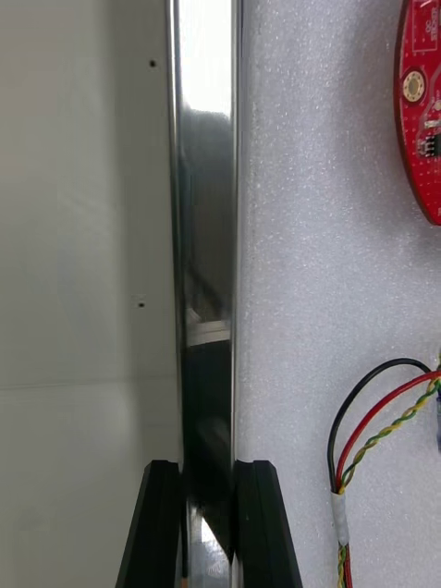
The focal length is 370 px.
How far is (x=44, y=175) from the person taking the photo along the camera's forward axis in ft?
0.308

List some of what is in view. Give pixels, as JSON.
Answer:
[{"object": "metal tray", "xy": [206, 183]}]

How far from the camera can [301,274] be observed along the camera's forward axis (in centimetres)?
11.9

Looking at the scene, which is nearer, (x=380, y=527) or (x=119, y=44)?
(x=119, y=44)

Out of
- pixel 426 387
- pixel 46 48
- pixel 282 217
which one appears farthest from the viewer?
pixel 426 387

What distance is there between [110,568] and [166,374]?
0.275 feet

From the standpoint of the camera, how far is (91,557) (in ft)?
0.435

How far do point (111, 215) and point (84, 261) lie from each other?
1.5cm

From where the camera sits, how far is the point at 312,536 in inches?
6.11

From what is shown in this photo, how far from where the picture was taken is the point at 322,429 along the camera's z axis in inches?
5.48

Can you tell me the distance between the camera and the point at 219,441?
0.085m

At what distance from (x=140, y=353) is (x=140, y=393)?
14 millimetres

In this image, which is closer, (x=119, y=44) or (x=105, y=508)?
(x=119, y=44)

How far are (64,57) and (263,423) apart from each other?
0.414 ft

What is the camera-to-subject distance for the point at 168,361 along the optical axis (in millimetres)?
117

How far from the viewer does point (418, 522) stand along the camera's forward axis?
16.7cm

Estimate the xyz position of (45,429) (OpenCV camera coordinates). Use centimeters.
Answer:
(-5.6, 4.3, 11.4)

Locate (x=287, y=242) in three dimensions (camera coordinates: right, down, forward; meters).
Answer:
(0.021, -0.016, 0.115)
